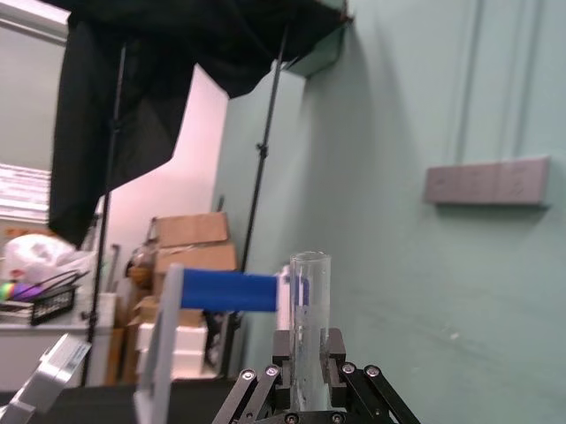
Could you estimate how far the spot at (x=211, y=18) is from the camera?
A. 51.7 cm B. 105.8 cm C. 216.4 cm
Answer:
B. 105.8 cm
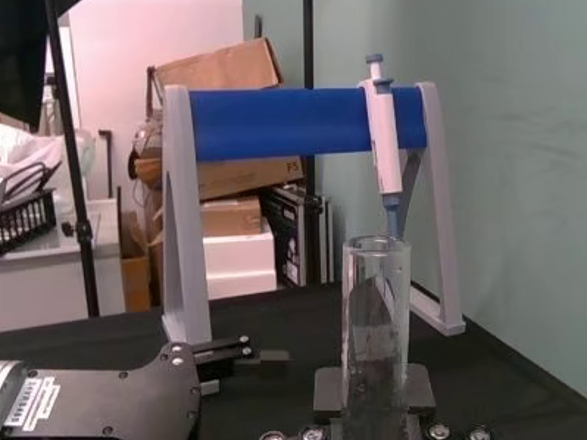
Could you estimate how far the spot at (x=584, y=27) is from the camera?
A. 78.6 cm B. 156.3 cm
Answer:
A. 78.6 cm
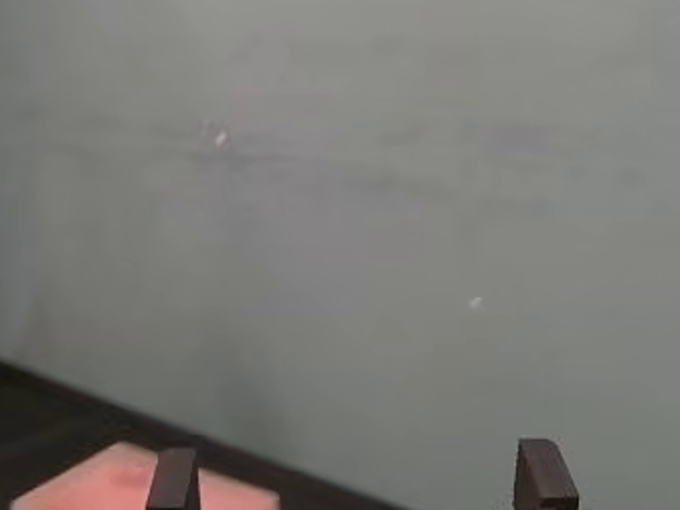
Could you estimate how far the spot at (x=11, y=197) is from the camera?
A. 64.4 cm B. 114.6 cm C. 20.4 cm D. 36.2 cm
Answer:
B. 114.6 cm
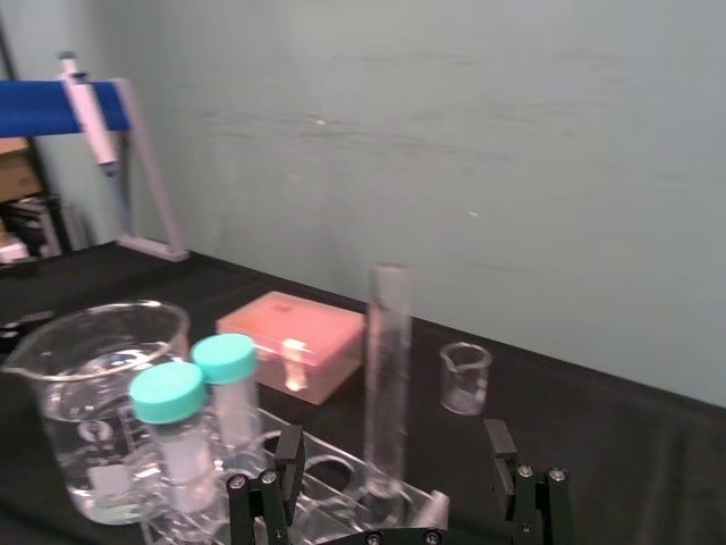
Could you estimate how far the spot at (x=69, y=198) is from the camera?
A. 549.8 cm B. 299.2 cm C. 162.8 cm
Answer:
C. 162.8 cm
